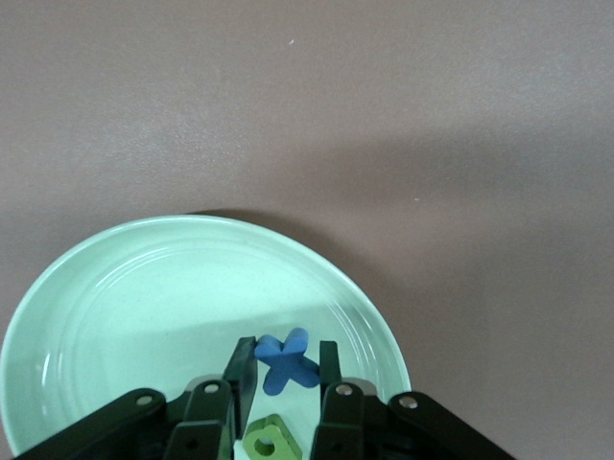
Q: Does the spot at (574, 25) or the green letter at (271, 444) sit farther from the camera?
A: the green letter at (271, 444)
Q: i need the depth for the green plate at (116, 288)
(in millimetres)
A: 189mm
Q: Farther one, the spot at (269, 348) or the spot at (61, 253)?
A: the spot at (61, 253)
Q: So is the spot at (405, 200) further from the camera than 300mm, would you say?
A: no
